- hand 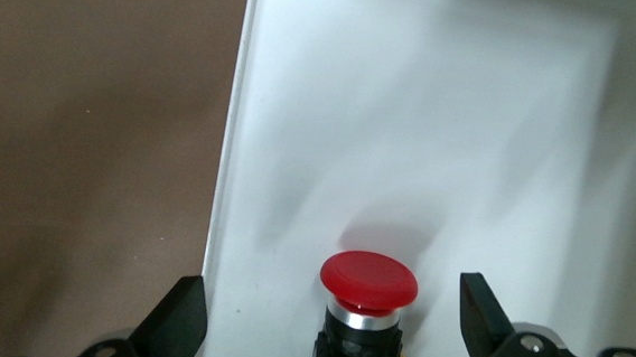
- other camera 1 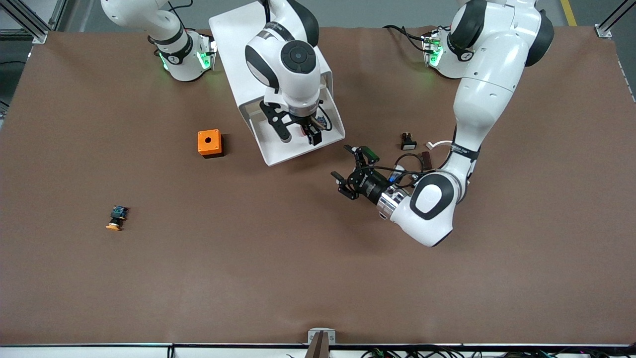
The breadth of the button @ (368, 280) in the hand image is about 26 mm.
